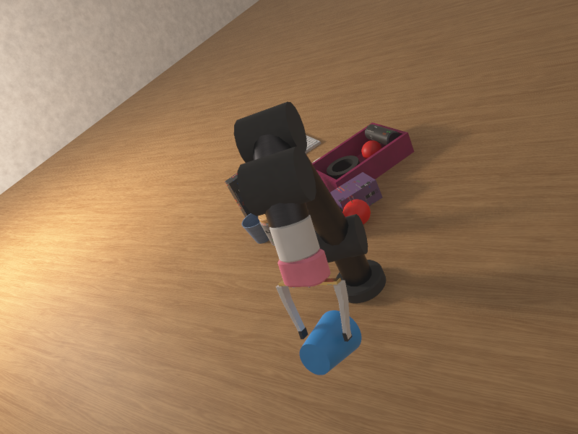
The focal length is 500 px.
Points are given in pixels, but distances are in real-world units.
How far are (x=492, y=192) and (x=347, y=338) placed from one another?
0.694m

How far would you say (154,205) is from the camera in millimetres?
2216

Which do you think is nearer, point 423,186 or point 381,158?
point 423,186

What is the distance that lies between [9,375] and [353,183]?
4.119ft

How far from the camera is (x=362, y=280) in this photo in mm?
1202

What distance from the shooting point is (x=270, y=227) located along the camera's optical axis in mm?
861

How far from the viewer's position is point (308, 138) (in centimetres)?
205.8

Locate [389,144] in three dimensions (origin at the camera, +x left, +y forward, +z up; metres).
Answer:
(-0.323, 1.617, 0.234)

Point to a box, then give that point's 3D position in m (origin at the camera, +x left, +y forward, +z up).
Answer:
(357, 191), at (-0.205, 1.486, 0.076)

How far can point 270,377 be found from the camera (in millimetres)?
1144

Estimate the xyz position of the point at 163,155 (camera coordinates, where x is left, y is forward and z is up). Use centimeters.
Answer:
(67.9, 271.2, 33.1)

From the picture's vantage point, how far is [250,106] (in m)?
2.762

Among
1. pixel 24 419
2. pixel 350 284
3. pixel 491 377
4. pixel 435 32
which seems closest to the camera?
pixel 491 377

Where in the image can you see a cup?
(329, 343)

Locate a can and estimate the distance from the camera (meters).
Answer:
(381,134), 1.664 meters

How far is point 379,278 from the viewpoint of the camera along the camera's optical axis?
120.2 centimetres

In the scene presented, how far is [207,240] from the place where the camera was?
1.770 metres

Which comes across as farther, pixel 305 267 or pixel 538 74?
pixel 538 74

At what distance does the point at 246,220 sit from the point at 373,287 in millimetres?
569

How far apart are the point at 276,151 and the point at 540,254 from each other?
0.657 metres
